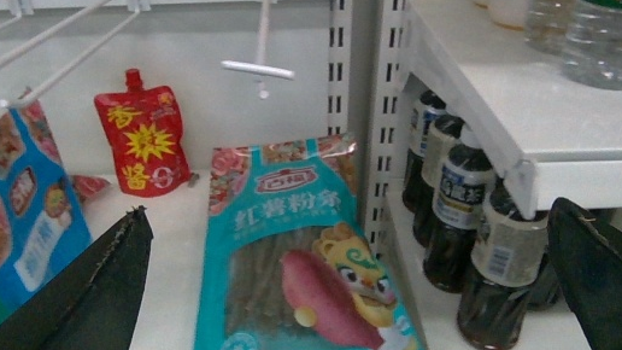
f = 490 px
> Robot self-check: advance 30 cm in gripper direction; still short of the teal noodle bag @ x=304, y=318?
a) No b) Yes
a) No
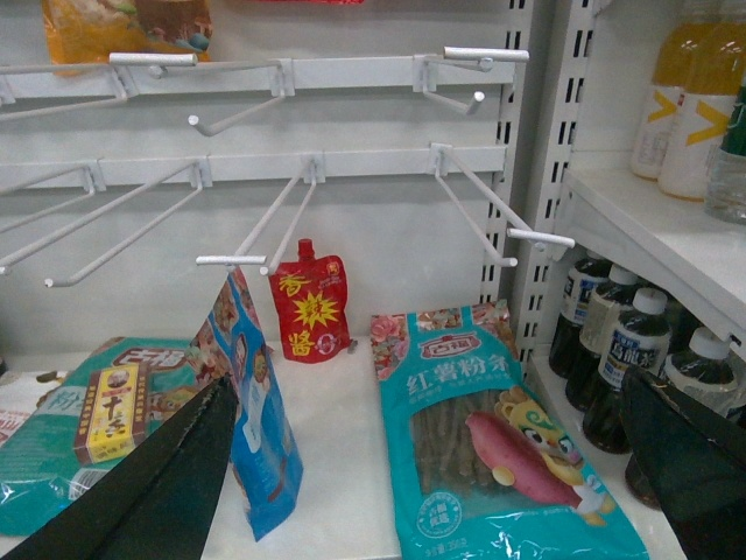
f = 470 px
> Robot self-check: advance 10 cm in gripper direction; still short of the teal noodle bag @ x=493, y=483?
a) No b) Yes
b) Yes
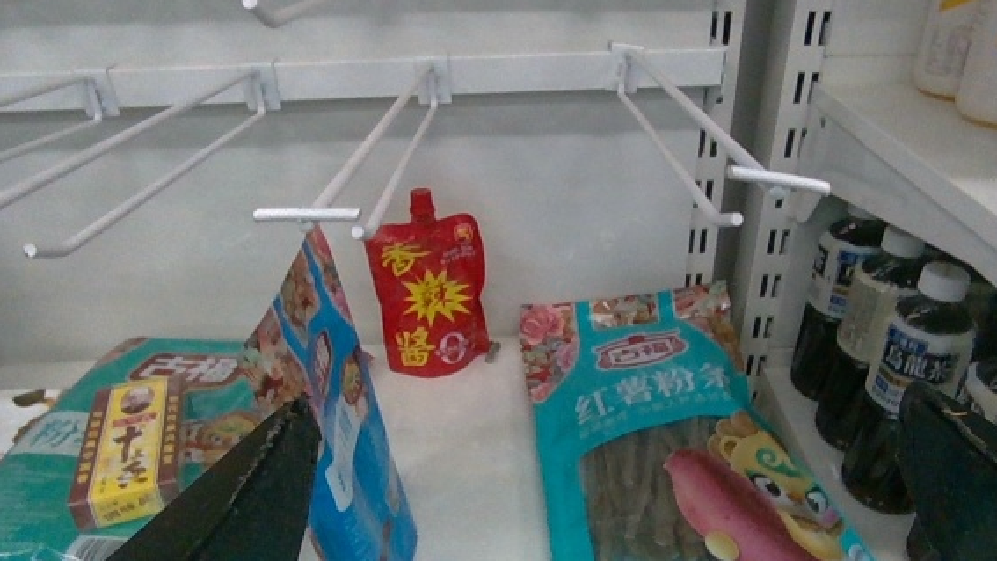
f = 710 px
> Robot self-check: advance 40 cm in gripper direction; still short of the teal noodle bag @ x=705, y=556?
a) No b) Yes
a) No
